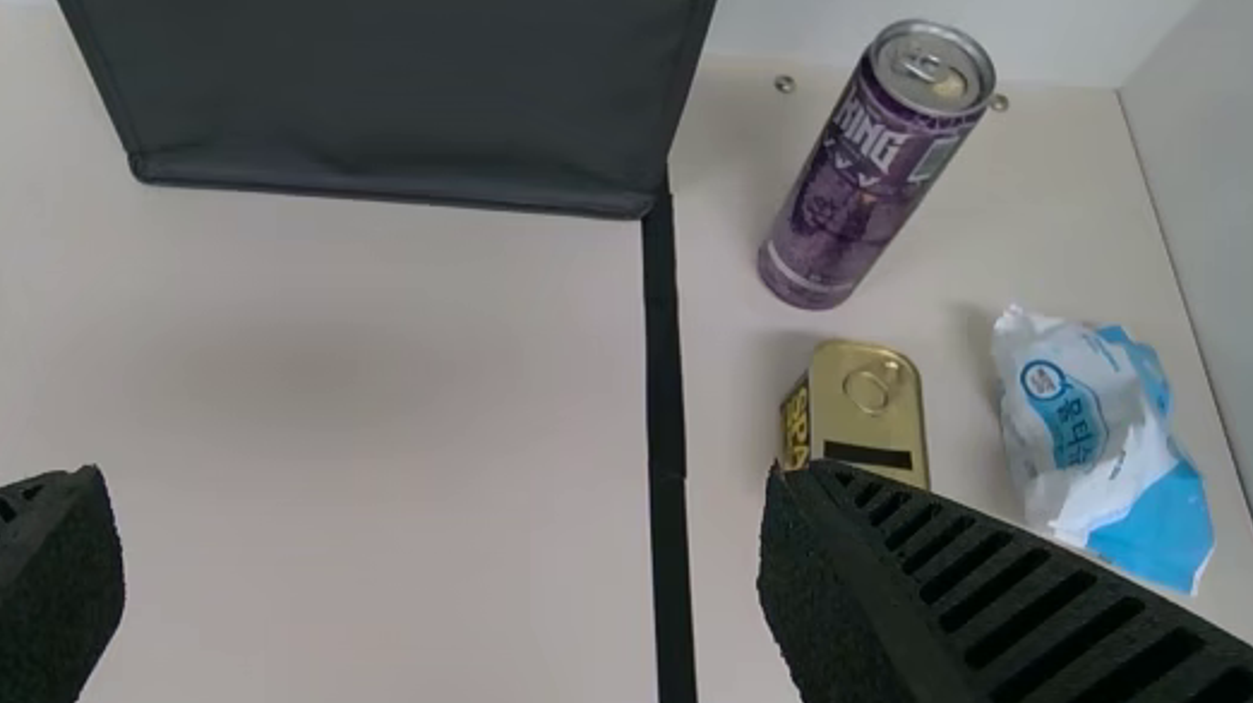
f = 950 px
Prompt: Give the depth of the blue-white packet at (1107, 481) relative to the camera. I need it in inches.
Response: 16.6in.

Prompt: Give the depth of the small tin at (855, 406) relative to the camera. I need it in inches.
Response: 17.6in.

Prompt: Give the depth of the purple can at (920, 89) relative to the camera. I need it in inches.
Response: 15.5in.

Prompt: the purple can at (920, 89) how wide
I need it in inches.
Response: 2.1in.

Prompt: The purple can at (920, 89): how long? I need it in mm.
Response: 156mm.

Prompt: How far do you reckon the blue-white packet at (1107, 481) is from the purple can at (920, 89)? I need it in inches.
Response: 7.7in.

